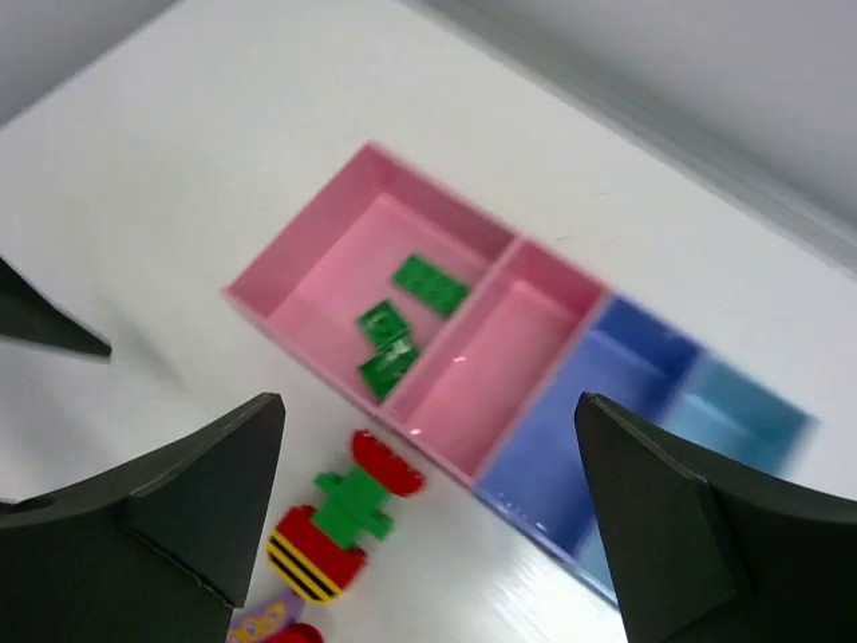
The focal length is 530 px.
Operator: Teleop here, how wide is the small green brick at column 382, row 324 so I can set the jaws?
(1) 30 millimetres (2) 12 millimetres (3) 19 millimetres
Robot: (1)
